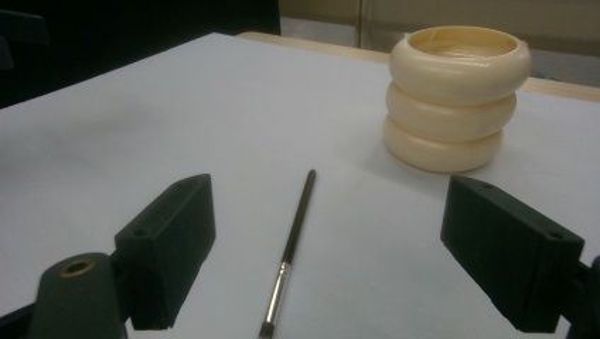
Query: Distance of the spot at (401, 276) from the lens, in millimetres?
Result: It's roughly 197 mm from the lens.
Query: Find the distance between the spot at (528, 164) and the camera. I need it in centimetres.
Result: 27.0 cm or so.
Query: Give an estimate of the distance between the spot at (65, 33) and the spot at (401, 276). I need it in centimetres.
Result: That's roughly 98.4 cm.
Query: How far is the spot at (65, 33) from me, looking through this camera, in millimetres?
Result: Around 785 mm.
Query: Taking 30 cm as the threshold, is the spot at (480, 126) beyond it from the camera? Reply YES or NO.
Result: NO
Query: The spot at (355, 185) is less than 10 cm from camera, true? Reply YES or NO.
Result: NO
